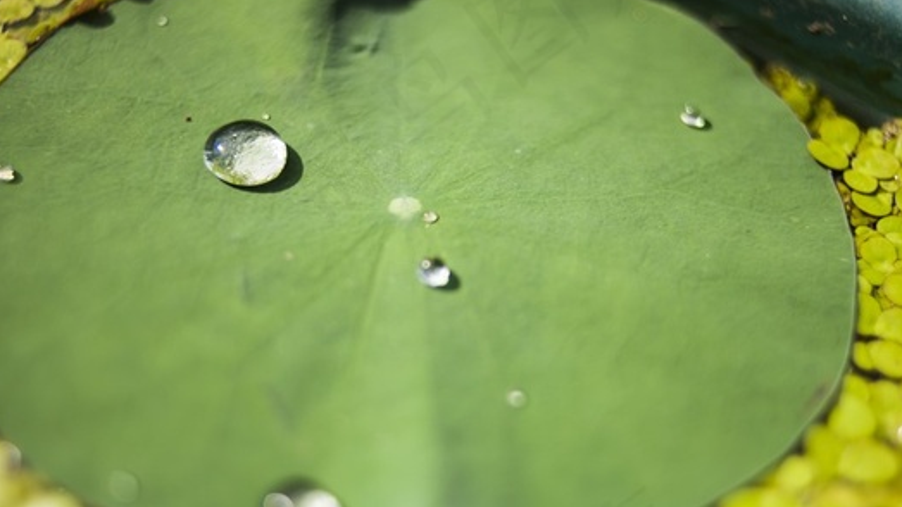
Say the depth of the small water bead at pixel (245, 154). Report lengths in cm.
Answer:
23.5 centimetres
How far away does pixel (137, 12) sit from the point where this was shot? Report lengths in cm.
Answer:
25.0 centimetres
how far is it the small water bead at pixel (245, 154) to pixel (492, 492)
Report lengths in cm.
Answer:
6.3 centimetres
Range to pixel (492, 492)? Report lengths in cm.
Answer:
20.9 centimetres
Depth to pixel (209, 280), please. Report lengths in cm.
Answer:
22.2 centimetres
Need depth of pixel (333, 185) from the camera. Report lengths in cm.
Answer:
23.4 centimetres
